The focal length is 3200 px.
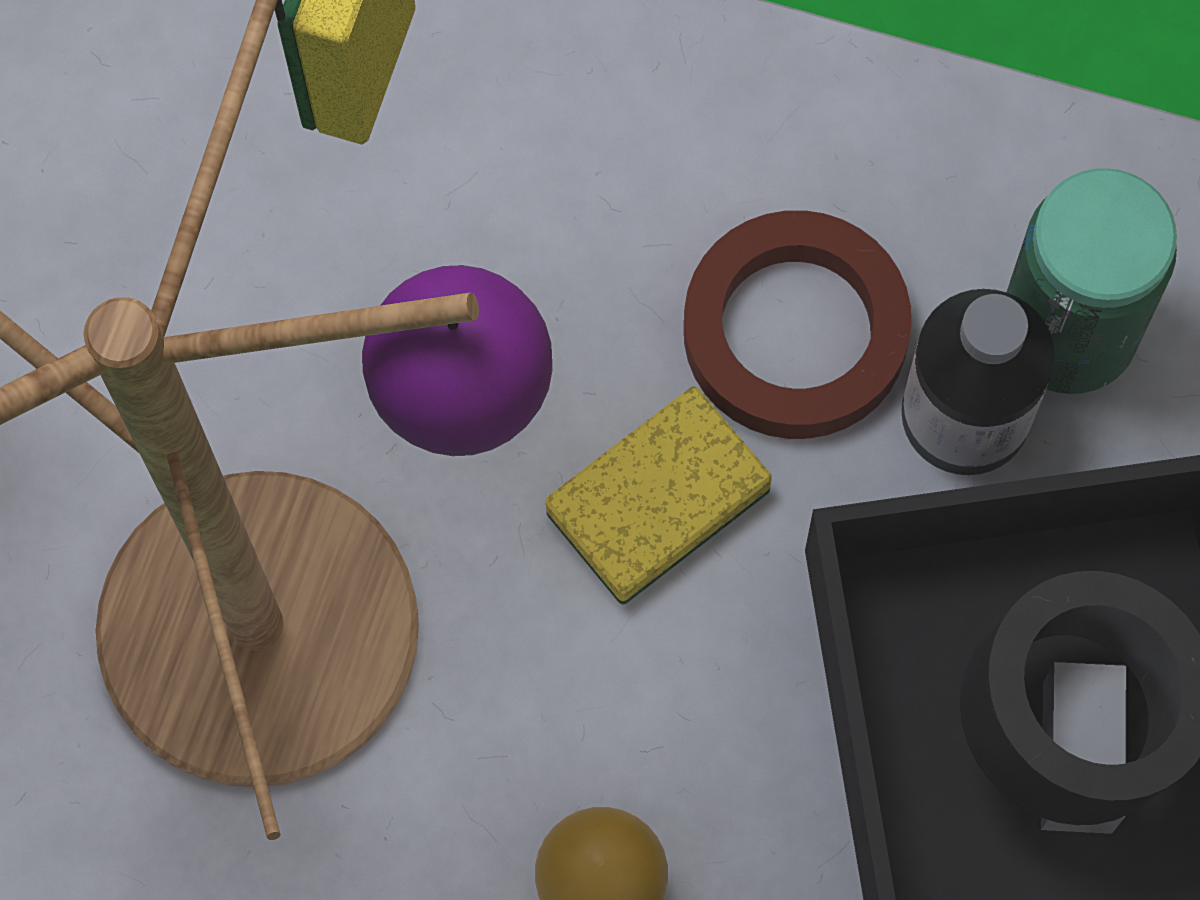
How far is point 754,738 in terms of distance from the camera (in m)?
1.56

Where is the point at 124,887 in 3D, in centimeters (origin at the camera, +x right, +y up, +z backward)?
(-22.9, -21.1, -154.3)

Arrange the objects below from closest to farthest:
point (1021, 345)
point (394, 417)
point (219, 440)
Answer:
point (394, 417) → point (1021, 345) → point (219, 440)

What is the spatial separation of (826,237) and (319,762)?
0.36 m

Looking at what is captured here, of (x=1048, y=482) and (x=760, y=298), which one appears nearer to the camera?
(x=1048, y=482)

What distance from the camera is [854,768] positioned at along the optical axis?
149.0cm

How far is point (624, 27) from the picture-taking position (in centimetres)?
167.3

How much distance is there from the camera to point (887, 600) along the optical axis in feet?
5.17

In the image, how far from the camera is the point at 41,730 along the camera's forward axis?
156.6 centimetres

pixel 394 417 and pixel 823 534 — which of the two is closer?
pixel 394 417

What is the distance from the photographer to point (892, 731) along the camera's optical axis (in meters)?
1.56

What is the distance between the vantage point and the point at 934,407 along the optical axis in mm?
1528

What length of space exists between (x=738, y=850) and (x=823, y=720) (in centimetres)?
7.7

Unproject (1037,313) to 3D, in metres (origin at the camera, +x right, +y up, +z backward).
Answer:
(0.208, 0.065, -1.525)

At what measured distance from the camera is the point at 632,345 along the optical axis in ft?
5.32

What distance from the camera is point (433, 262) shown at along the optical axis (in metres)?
1.64

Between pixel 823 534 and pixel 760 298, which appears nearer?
pixel 823 534

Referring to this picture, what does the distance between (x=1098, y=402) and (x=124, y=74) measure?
530mm

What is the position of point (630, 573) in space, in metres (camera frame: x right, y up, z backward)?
(0.015, -0.060, -1.561)

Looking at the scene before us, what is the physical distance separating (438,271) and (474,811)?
1.504 ft

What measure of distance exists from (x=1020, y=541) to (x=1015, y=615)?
11.7 cm

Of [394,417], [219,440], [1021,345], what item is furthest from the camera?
[219,440]

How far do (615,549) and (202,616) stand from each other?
20.5 centimetres
